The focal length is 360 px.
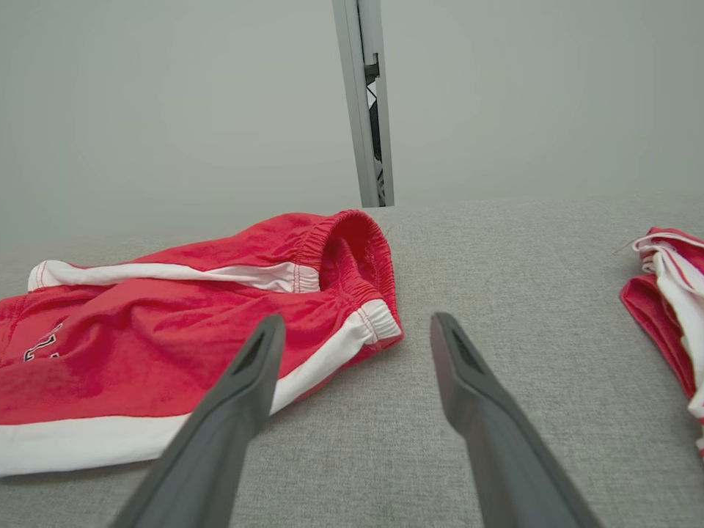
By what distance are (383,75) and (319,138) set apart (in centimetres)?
14.9

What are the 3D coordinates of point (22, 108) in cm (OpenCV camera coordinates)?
(-63.2, -29.9, 69.2)

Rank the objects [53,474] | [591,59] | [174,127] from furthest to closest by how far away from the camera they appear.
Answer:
[174,127] → [591,59] → [53,474]

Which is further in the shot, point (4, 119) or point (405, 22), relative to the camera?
point (4, 119)

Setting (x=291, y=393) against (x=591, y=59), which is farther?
(x=591, y=59)

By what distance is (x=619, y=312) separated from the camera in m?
0.221

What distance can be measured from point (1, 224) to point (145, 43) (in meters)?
0.602

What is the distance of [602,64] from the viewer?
56.7cm

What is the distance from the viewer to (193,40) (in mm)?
619

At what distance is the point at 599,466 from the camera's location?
146mm

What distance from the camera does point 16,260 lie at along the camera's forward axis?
0.462 m

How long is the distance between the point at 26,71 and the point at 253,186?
1.468 ft

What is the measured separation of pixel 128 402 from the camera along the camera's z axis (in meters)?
0.192

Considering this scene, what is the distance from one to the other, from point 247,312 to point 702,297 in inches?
9.76

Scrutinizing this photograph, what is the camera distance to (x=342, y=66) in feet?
2.037

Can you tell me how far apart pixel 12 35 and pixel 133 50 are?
22.3 centimetres

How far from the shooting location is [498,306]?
0.780 ft

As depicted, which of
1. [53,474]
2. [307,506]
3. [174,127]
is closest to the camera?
[307,506]

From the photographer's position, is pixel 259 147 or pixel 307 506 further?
pixel 259 147

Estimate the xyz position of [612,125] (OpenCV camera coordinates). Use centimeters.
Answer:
(42.9, -22.9, 60.4)

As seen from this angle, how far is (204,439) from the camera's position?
0.208ft

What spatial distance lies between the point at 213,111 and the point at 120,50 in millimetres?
175

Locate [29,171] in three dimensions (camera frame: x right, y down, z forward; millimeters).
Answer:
(-682, -195, 761)
